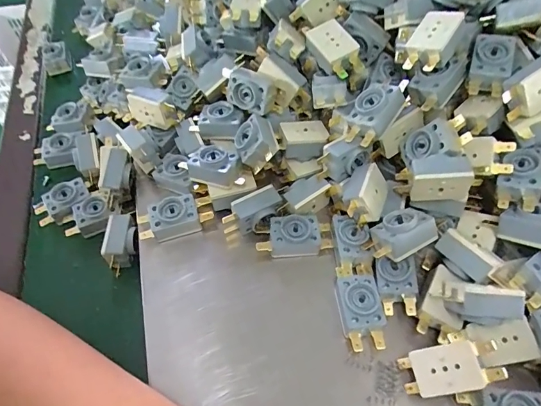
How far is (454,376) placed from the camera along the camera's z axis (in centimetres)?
23.1

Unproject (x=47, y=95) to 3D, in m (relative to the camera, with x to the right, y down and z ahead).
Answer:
(-0.251, -0.121, 0.444)

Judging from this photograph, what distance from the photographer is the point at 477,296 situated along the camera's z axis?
23.5cm

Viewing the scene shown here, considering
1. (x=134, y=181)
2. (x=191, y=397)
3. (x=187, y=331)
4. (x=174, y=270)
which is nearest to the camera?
(x=191, y=397)

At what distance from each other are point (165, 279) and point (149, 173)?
9.6cm

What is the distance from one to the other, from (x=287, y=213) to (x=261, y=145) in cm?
5.5

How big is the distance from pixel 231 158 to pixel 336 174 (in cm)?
8.3

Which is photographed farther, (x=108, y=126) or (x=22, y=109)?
(x=22, y=109)

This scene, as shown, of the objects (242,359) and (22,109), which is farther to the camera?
(22,109)

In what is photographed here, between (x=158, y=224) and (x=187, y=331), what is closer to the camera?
(x=187, y=331)

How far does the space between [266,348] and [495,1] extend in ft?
0.99

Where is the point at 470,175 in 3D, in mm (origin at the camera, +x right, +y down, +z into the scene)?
(129, -18, 256)

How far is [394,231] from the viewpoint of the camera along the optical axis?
0.871 ft

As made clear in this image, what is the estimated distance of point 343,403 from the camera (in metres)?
0.24

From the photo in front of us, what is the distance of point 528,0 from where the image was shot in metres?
0.30

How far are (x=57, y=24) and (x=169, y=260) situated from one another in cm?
42.9

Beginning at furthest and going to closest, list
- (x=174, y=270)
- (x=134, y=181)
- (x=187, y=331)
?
(x=134, y=181) → (x=174, y=270) → (x=187, y=331)

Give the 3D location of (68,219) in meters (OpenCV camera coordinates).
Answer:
(-0.177, 0.014, 0.345)

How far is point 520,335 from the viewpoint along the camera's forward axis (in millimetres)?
245

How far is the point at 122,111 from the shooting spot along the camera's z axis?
384mm

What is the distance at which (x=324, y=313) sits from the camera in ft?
0.92

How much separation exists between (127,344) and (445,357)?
0.22m

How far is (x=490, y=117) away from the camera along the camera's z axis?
0.906 feet
